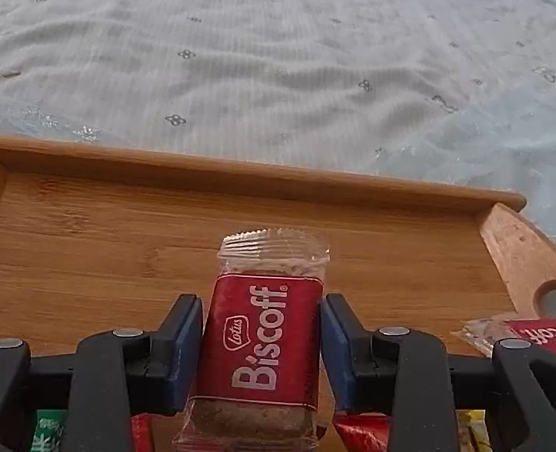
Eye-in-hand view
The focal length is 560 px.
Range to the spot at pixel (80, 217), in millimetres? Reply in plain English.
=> Measured from the camera, the spot at pixel (80, 217) is 279 mm away.
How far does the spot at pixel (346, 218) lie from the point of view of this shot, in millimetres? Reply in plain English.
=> Measured from the camera, the spot at pixel (346, 218) is 331 mm away.
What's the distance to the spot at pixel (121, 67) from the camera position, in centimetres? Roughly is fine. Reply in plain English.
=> The depth of the spot at pixel (121, 67) is 40 cm.
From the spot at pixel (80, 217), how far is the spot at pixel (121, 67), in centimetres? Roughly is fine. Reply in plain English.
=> The Euclidean distance from the spot at pixel (80, 217) to the spot at pixel (121, 67) measures 17 cm.
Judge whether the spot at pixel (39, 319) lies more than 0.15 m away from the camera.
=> Yep
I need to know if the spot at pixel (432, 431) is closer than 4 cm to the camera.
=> Nope
